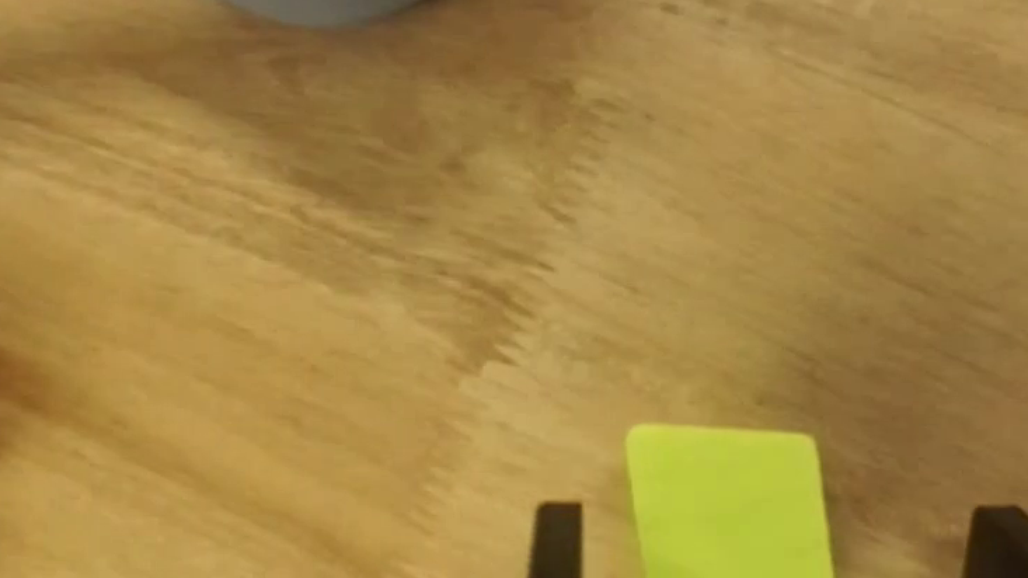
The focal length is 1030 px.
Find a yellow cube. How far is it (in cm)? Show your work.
Location: (735, 526)
Edges: (636, 526), (828, 526)
Span in the image = 828 − 636 = 192 px
Actual span ≈ 2.8 cm
Depth = focal length × actual span / span in the image = 1030 × 2.8 / 192 = 15.0 cm
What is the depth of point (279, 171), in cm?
20.2
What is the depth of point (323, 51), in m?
0.201
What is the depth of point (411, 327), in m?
0.196
